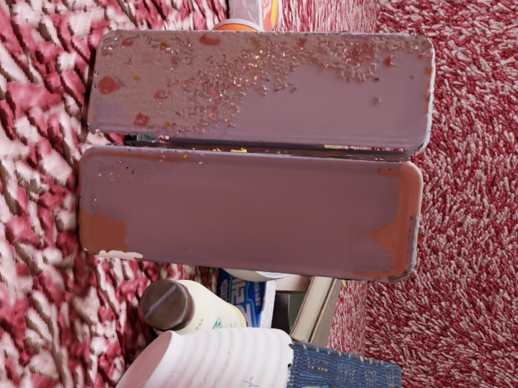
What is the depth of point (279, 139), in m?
0.387
